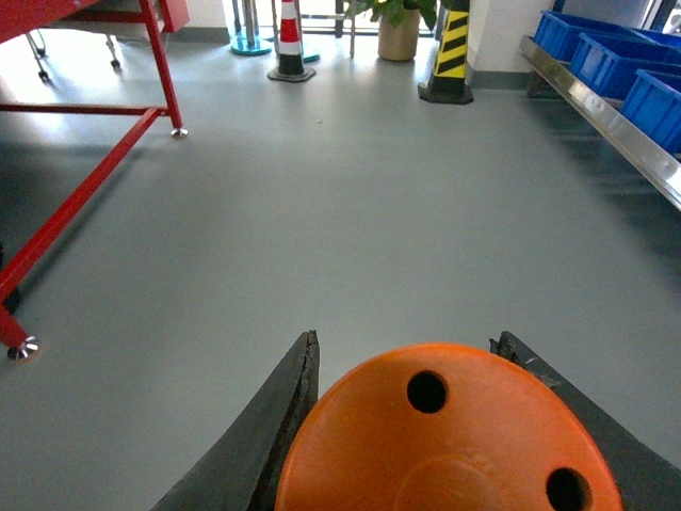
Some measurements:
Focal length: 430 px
The picture puts pixel [28, 296] at a depth of 138 centimeters.
The picture puts the orange cap at [447, 436] at a depth of 6 centimeters.
The picture puts pixel [163, 66] at a depth of 204 centimeters.
The picture puts pixel [104, 185] at a depth of 189 centimeters.
The picture puts pixel [42, 355] at a depth of 121 centimeters.
The picture puts pixel [264, 405] at a depth of 7 centimeters.
The orange cap at [447, 436] and pixel [416, 383] sit about 1 centimeter from each other.
